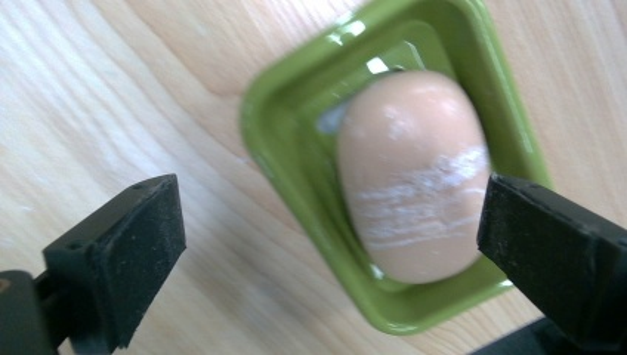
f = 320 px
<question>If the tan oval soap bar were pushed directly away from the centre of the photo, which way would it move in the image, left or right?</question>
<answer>Right.</answer>
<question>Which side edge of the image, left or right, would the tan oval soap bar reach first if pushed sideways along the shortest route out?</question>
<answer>Right.</answer>
